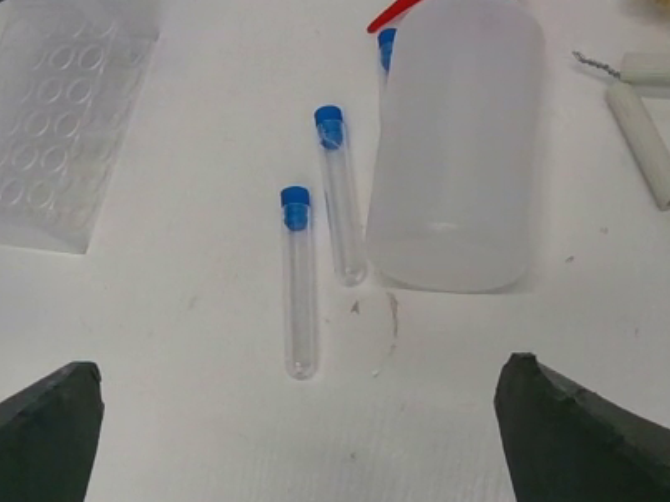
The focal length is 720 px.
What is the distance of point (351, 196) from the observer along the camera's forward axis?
1.042ft

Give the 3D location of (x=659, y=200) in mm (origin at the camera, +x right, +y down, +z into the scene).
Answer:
(120, -18, 272)

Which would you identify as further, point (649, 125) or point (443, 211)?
point (649, 125)

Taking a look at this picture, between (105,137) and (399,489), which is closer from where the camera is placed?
(399,489)

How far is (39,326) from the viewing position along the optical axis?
1.141 feet

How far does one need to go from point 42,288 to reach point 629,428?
0.316 meters

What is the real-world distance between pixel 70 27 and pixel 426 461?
32.1cm

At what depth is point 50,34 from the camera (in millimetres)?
423

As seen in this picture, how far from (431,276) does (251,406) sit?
9.2cm

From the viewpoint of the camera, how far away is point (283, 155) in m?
0.338

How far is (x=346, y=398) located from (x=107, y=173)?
178 mm

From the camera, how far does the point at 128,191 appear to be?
36.0cm

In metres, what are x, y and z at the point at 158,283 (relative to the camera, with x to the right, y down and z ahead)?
(-0.083, 0.015, 0.334)

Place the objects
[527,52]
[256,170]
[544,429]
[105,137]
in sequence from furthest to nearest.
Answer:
[105,137] > [256,170] > [527,52] > [544,429]

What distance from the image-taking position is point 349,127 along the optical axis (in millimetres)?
332

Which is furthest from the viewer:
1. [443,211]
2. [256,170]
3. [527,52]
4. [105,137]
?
[105,137]

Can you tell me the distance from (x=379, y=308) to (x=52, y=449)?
7.47 inches

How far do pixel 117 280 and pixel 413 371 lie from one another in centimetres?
15.3

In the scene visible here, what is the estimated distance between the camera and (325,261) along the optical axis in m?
0.310

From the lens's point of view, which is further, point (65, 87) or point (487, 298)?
point (65, 87)

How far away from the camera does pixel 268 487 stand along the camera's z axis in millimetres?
280

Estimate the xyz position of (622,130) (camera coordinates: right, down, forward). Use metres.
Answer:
(0.113, -0.047, 0.289)

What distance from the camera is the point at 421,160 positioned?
258 millimetres
